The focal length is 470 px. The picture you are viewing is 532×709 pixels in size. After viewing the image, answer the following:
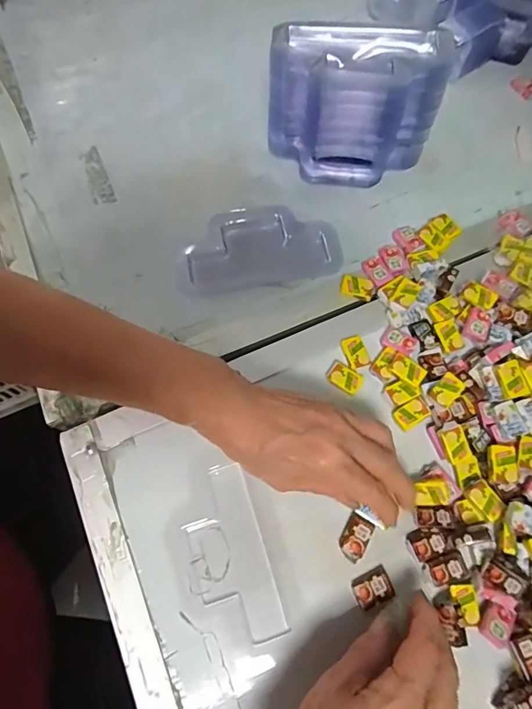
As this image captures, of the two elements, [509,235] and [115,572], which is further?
[509,235]

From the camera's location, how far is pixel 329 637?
309 millimetres

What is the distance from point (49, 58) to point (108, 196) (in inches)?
8.42

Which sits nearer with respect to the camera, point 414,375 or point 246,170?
point 414,375

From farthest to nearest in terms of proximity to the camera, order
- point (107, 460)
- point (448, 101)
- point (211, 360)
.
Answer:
point (448, 101), point (107, 460), point (211, 360)

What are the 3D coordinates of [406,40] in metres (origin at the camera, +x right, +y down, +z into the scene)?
(0.112, -0.252, 0.372)

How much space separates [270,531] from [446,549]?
12.1 centimetres

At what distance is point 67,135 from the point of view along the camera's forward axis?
1.550ft

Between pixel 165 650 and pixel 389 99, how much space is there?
0.424m

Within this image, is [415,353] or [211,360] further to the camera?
[415,353]

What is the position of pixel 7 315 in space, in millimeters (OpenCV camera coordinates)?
(-143, -22, 257)

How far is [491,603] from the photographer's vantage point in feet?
1.011

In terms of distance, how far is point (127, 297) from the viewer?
15.74 inches

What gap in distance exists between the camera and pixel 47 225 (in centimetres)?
43.3

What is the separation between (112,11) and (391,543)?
628 millimetres

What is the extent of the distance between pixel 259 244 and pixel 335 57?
0.157m

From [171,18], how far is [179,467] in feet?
1.650

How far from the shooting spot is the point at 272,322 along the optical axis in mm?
391

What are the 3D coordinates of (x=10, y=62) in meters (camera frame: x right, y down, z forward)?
(-0.278, -0.317, 0.506)

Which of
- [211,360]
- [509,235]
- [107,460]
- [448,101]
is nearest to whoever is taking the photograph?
[211,360]

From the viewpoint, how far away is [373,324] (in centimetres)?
38.5

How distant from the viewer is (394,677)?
0.799 feet

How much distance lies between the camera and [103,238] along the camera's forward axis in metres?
0.425
